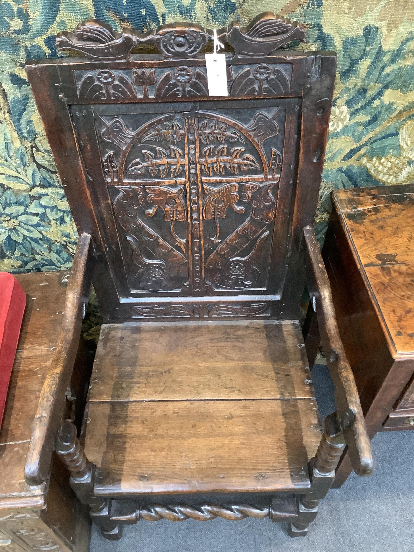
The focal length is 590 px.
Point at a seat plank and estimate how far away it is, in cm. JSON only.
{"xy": [201, 445], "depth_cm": 149.0}
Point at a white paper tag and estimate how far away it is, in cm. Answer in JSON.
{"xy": [216, 70], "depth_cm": 124.5}
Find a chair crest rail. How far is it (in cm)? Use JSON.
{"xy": [181, 38], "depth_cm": 119.5}
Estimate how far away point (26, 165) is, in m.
1.55
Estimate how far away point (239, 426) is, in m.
1.52
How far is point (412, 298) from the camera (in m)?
1.40
